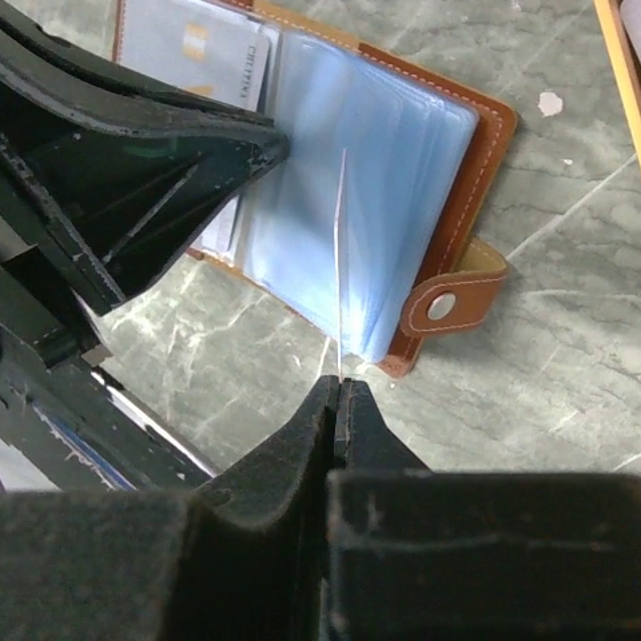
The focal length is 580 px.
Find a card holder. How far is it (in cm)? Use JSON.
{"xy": [421, 130], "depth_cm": 17.2}
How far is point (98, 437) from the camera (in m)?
0.351
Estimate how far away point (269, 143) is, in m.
0.195
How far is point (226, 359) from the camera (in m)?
0.272
